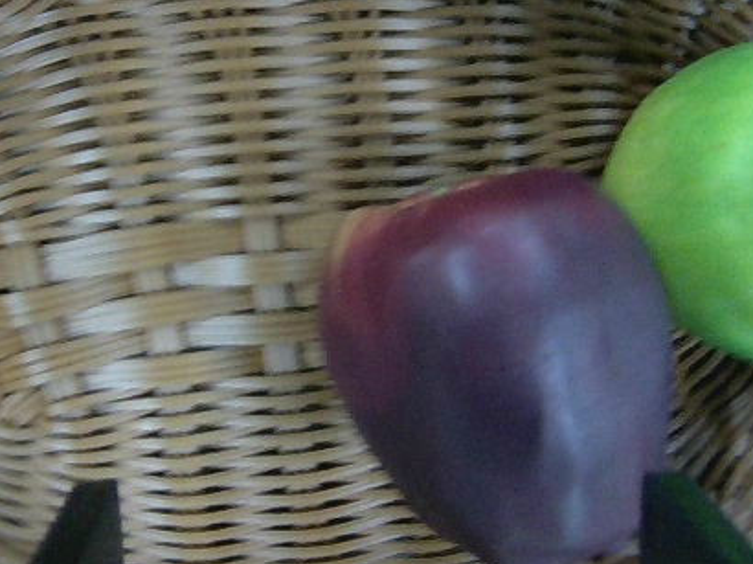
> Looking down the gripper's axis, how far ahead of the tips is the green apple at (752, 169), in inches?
1.3 in
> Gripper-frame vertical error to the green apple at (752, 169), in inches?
2.3 in up
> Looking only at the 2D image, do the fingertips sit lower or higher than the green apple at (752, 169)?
Lower
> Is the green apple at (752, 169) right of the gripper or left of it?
Right
